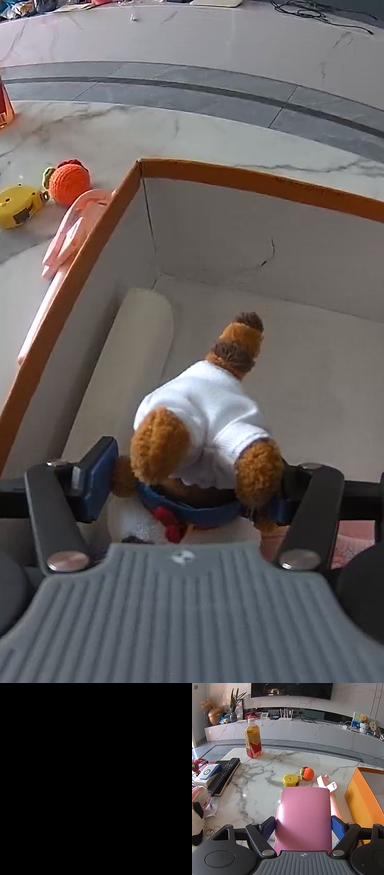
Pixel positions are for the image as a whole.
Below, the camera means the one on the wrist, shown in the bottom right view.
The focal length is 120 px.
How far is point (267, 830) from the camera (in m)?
0.107
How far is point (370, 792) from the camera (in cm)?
24.1
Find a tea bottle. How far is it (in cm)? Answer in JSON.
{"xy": [253, 740], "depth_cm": 43.8}
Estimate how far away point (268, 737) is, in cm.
162.0
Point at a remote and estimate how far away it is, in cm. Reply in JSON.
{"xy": [223, 775], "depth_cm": 35.5}
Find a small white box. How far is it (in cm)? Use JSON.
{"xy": [207, 773], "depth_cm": 32.8}
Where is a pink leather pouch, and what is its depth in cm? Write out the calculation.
Position in the image: (303, 818)
Opposite edges: (275, 821), (331, 819)
Apparent size = √((331 - 275)² + (821 - 819)²) = 56 px
True size ≈ 6.4 cm
Depth = focal length × true size / apparent size = 120 × 6.4 / 56 = 13.7 cm
